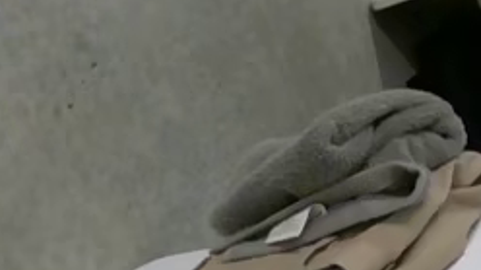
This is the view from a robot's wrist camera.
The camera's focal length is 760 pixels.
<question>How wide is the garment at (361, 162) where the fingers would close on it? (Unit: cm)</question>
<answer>approx. 8.4 cm</answer>
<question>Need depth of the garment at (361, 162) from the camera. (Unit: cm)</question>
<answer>approx. 58.1 cm</answer>
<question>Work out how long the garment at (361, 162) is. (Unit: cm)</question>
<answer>approx. 22.1 cm</answer>
